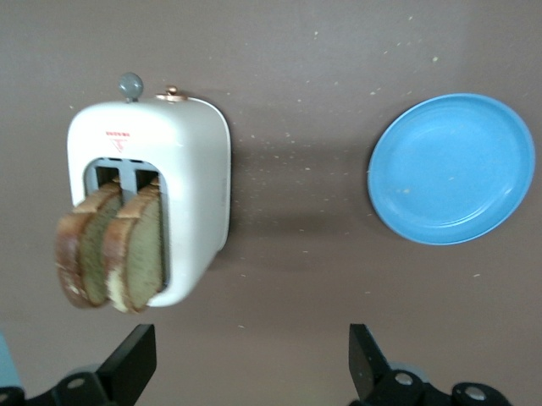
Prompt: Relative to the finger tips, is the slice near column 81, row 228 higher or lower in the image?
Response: Higher

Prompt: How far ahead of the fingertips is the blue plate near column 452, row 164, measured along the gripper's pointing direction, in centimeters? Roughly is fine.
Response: 27 cm

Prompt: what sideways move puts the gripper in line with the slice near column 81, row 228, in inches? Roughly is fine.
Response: Left by 6 in

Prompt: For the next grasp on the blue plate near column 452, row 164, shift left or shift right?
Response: Right

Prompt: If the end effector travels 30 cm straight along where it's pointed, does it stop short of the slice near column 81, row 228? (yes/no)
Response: No

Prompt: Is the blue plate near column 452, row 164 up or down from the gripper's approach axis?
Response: Up

